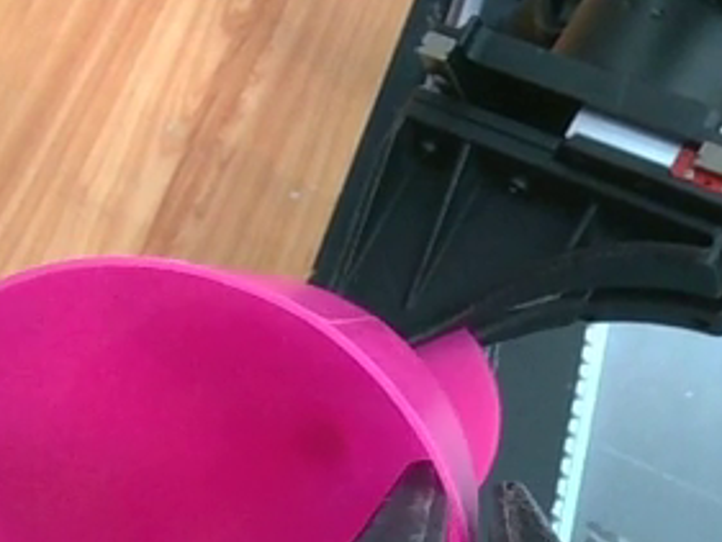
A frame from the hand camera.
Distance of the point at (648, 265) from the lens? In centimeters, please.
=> 24.4
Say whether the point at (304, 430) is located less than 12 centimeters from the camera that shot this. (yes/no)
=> No.
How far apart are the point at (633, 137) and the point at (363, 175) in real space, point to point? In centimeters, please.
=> 24.7
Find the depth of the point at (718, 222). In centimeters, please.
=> 23.6
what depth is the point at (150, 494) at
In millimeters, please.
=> 170
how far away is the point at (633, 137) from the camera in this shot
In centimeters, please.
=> 24.6
